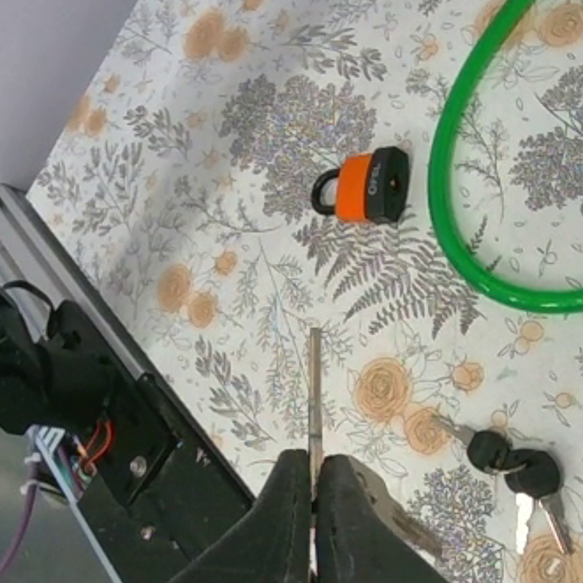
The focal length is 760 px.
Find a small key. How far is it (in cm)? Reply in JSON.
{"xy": [488, 448], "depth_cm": 41.4}
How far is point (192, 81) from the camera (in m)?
0.63
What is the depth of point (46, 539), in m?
0.63
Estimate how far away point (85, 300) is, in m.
0.66
